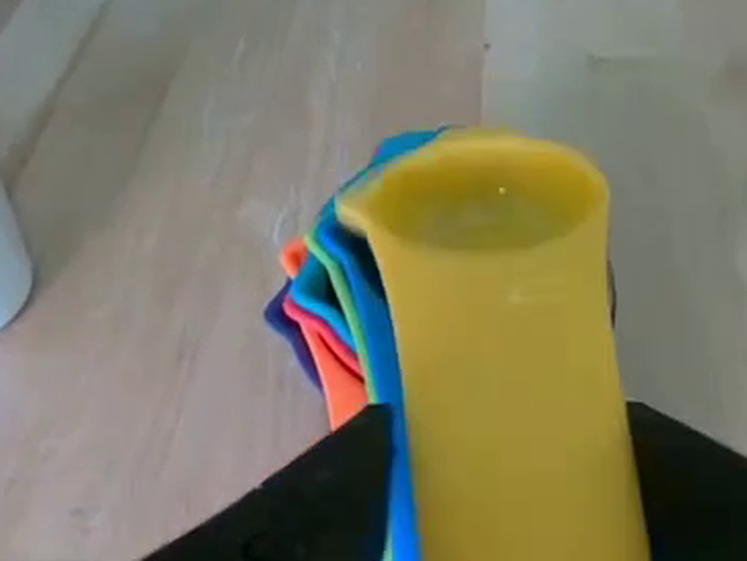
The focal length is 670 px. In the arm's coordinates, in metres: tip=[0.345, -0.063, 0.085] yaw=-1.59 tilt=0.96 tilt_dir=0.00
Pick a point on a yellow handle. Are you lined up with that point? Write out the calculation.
Yellow handle: at (506, 405)
Going straight down, the gripper lands at: (501, 428)
Gap right in the picture ~ -0.001 m
Gap up in the picture ~ -0.005 m, ignoring height (the point only appears above the landing spot because of the viewpoint)
Picture right, in the arm's axes = (cos(yaw), sin(yaw)) = (cos(-1.59), sin(-1.59)) = (-0.019, -1.000)
Picture up, in the arm's axes = (-sin(yaw), cos(yaw)) = (1.000, -0.019)
Move = gap right * picture right + gap up * picture up = -0.001 * (-0.019, -1.000) + (-0.005) * (1.000, -0.019) = (-0.005, 0.001) m
Goal = tip + move = (0.345, -0.063) + (-0.005, 0.001) = (0.340, -0.062) m
Distance to move = sqrt((-0.005)**2 + 0.001**2) = 0.005 m
Lined up (within 0.02 m)? 0.005 < 0.02, so yes
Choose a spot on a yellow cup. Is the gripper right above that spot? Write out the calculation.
Yellow cup: at (485, 203)
Going straight down, the gripper lands at: (501, 428)
Gap right in the picture ~ -0.003 m
Gap up in the picture ~ 0.035 m
Picture right, in the arm's axes = (cos(yaw), sin(yaw)) = (cos(-1.59), sin(-1.59)) = (-0.019, -1.000)
Picture up, in the arm's axes = (-sin(yaw), cos(yaw)) = (1.000, -0.019)
Move = gap right * picture right + gap up * picture up = -0.003 * (-0.019, -1.000) + 0.035 * (1.000, -0.019) = (0.035, 0.002) m
Goal = tip + move = (0.345, -0.063) + (0.035, 0.002) = (0.380, -0.061) m
Distance to move = sqrt(0.035**2 + 0.002**2) = 0.035 m
Lined up (within 0.02 m)? 0.035 >= 0.02, so no
